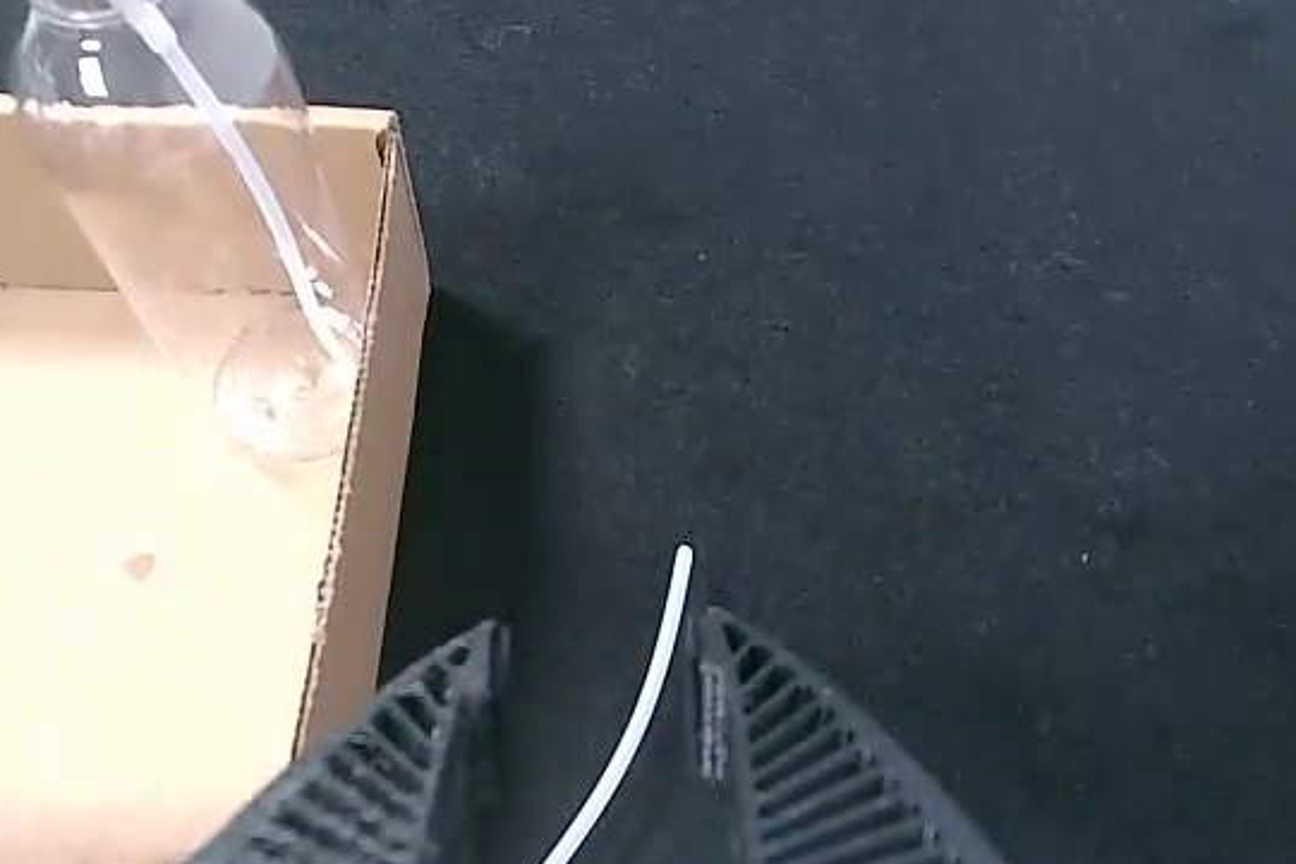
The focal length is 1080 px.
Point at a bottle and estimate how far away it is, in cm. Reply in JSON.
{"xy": [164, 113], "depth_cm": 15.4}
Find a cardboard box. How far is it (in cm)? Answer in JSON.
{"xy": [120, 616], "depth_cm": 21.8}
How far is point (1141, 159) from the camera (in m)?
0.26
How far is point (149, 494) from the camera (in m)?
0.23
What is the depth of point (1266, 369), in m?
0.23
